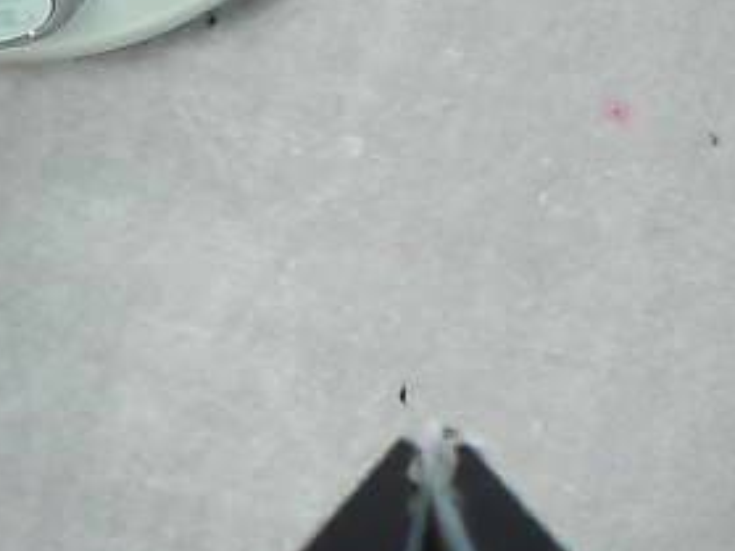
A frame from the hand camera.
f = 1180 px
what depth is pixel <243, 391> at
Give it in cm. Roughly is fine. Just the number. 41
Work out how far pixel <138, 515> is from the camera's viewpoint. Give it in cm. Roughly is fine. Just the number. 40
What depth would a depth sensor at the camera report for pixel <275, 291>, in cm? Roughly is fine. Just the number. 42
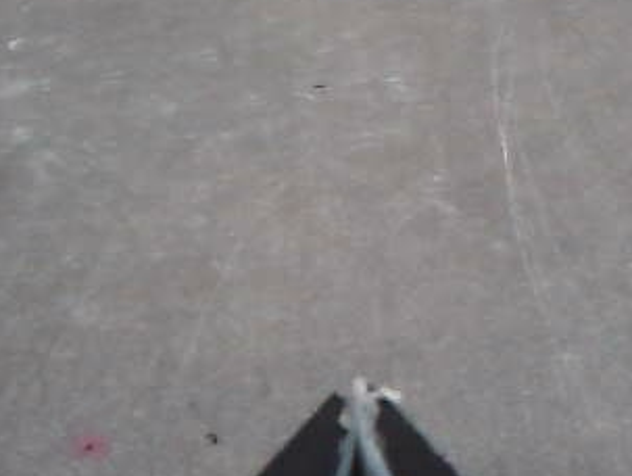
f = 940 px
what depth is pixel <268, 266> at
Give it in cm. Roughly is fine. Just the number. 36
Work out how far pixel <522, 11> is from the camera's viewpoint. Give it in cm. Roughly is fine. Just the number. 57
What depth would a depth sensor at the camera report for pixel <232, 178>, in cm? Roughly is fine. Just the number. 42
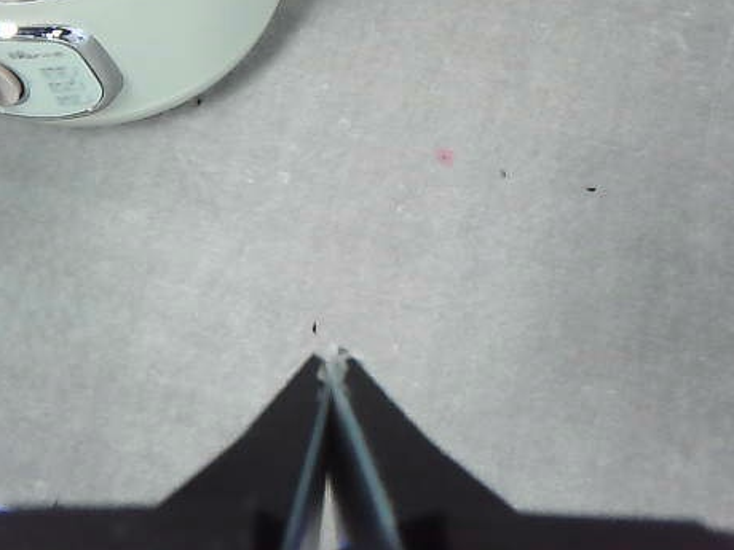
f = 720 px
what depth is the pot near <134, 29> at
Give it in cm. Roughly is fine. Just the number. 34
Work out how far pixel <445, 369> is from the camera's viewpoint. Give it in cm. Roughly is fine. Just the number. 40
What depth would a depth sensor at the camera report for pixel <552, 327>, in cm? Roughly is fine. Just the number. 41
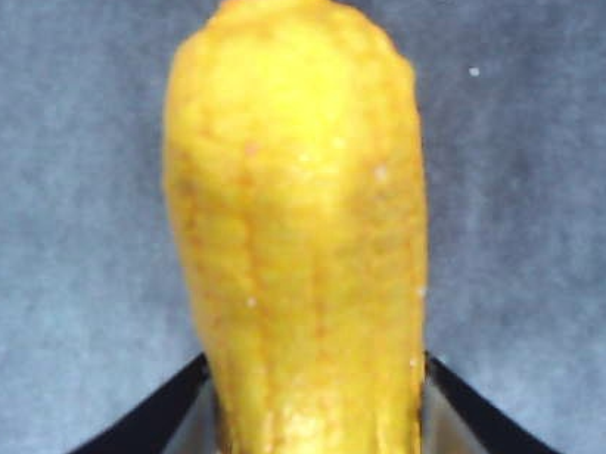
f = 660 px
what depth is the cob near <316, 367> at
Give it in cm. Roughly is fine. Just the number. 11
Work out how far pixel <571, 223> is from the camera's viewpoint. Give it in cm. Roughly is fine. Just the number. 13
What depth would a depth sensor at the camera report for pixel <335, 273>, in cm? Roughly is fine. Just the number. 11
